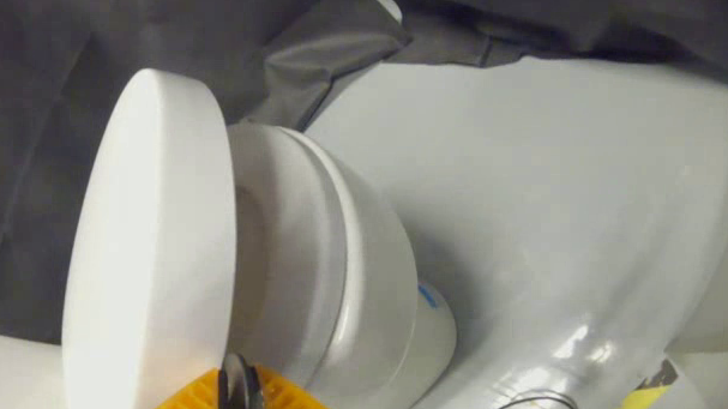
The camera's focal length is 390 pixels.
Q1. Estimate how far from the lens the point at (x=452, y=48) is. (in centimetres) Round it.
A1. 78 cm.

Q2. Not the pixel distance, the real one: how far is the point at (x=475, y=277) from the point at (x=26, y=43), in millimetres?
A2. 984 mm.

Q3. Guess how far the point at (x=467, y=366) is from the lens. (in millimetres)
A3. 520 mm.

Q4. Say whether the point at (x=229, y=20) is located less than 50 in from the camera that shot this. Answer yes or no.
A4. Yes.

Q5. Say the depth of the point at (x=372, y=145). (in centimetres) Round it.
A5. 84 cm.

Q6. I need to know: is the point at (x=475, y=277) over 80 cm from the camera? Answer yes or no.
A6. No.

